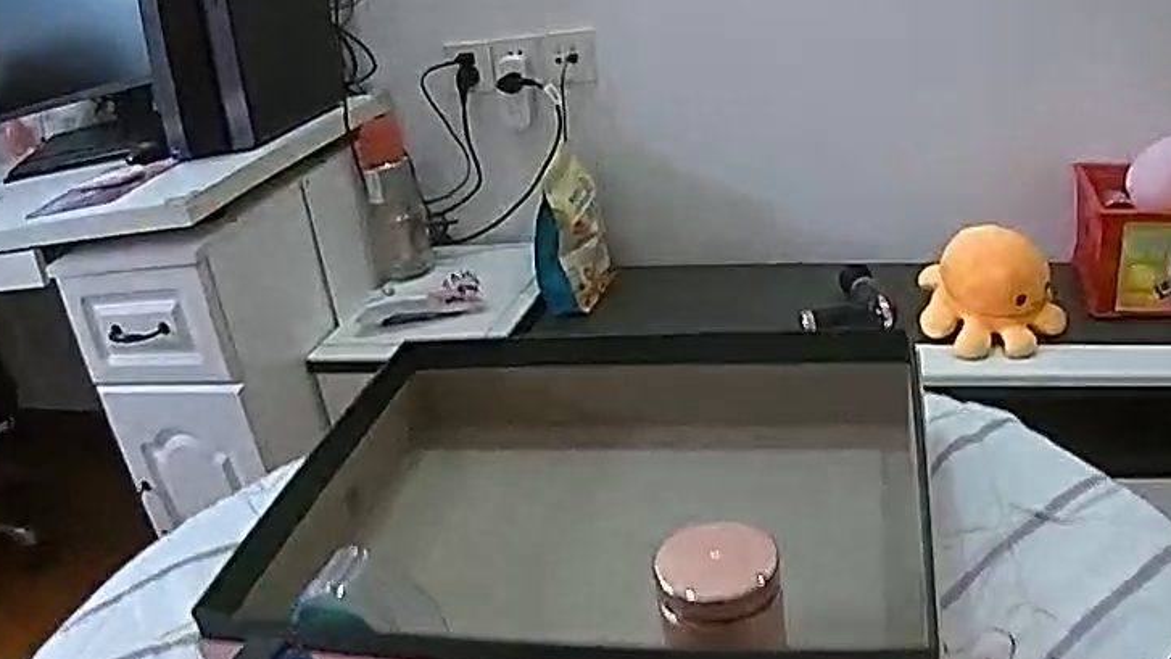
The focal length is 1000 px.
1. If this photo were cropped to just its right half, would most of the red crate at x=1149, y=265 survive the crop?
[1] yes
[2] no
1
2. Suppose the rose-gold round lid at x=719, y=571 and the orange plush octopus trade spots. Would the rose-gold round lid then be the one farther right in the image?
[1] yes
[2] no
1
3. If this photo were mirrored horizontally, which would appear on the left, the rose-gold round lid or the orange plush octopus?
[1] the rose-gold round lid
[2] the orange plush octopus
2
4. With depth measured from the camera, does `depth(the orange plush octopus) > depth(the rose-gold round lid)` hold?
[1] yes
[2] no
1
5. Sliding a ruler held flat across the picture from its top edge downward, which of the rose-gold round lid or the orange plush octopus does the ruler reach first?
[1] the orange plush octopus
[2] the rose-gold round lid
1
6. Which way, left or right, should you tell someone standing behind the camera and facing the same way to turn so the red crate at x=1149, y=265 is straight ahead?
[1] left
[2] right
2
